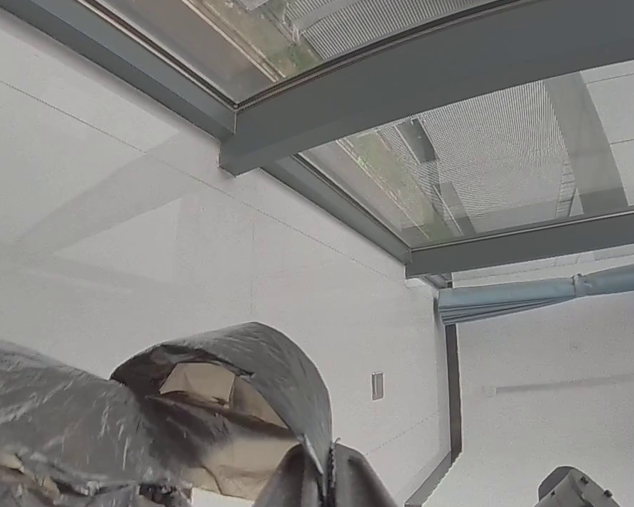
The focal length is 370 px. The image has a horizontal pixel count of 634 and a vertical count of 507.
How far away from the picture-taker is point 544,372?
7.797 ft

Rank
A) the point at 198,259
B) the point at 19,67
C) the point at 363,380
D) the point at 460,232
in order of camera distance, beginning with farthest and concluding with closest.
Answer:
the point at 460,232 > the point at 363,380 > the point at 198,259 > the point at 19,67

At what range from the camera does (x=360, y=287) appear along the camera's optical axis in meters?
1.518

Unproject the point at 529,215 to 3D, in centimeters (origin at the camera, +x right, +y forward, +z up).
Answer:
(98.5, 156.3, 17.9)

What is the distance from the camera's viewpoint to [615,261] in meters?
2.121

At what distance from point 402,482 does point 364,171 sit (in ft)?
5.172

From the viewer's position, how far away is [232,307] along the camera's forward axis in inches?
33.94

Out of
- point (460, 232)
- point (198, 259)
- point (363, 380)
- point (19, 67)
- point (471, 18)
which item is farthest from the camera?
point (460, 232)

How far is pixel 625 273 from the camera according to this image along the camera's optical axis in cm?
199.3

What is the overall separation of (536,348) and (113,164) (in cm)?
284.8

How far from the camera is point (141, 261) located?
66.5cm

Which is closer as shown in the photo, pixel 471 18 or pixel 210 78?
pixel 471 18

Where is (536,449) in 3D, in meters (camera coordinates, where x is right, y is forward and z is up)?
(1.633, 2.273, -1.445)

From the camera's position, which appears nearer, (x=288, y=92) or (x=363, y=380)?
(x=288, y=92)

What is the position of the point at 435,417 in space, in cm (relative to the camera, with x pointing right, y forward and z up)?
(82.5, 235.7, -113.8)

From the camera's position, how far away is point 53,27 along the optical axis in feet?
1.660

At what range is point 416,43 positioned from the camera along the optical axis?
2.202 feet

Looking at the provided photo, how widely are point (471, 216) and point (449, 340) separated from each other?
1.505 meters

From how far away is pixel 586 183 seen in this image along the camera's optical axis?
1253 millimetres

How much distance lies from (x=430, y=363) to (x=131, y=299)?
7.074 ft

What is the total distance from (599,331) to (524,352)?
0.572 meters

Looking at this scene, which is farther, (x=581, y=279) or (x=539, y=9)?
(x=581, y=279)

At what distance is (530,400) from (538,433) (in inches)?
10.06
